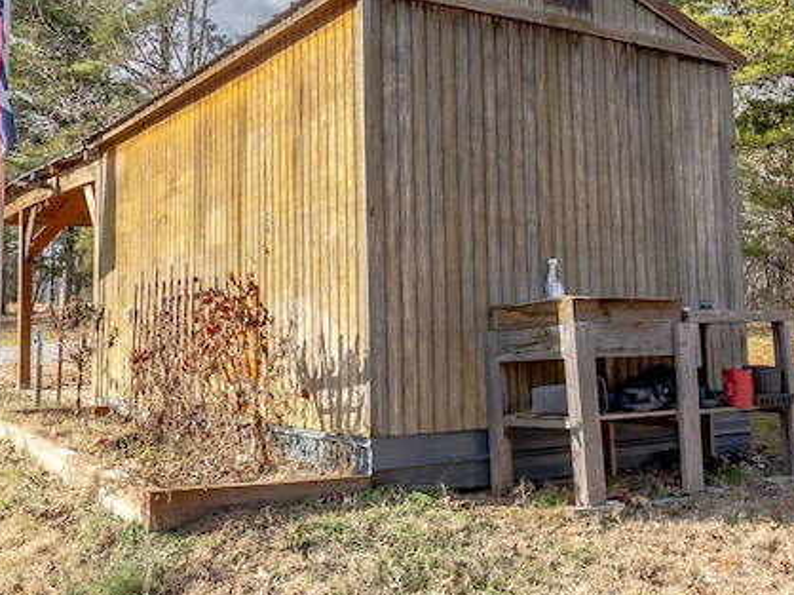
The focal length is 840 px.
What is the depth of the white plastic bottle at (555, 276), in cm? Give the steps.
Endpoints: (550, 257), (557, 299)
True size ≈ 26.0 cm
Size in the image = √((557 − 550)² + (299 − 257)²) = 43 px
Depth = focal length × true size ÷ size in the image = 840 × 26.0 ÷ 43 = 507.9 cm
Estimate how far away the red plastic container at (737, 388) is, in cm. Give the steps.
Endpoints: (738, 367), (738, 408)
True size ≈ 25.7 cm
Size in the image = 408 − 367 = 41 px
Depth = focal length × true size ÷ size in the image = 840 × 25.7 ÷ 41 = 526.5 cm
